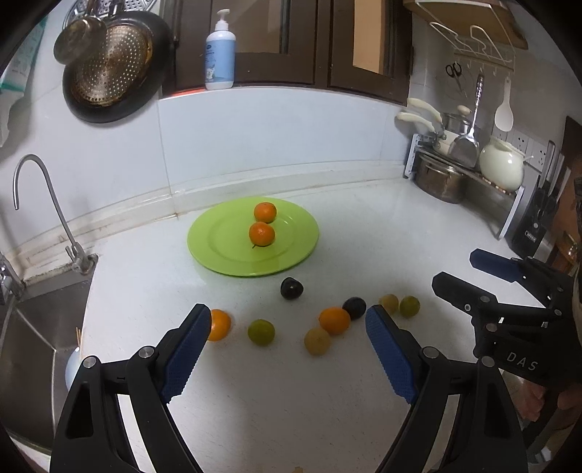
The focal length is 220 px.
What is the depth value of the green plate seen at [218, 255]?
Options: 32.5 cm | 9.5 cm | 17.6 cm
32.5 cm
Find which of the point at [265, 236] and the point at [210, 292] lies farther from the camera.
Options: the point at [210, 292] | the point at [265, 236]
the point at [265, 236]
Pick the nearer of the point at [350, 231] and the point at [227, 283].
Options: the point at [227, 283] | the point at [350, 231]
the point at [227, 283]
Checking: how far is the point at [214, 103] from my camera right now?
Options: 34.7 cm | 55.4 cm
34.7 cm
